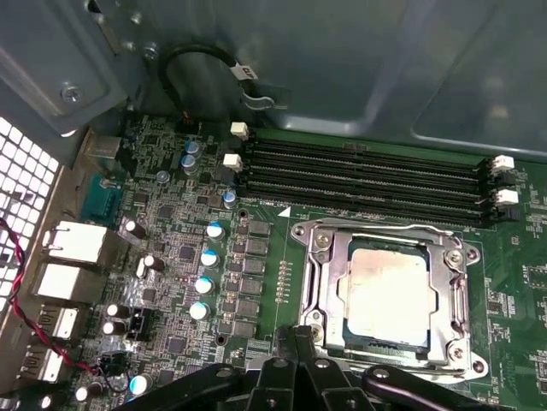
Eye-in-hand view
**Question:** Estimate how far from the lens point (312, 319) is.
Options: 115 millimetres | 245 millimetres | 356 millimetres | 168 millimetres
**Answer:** 168 millimetres

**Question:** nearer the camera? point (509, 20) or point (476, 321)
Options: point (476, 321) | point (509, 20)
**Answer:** point (509, 20)

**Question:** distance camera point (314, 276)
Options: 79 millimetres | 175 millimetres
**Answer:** 175 millimetres

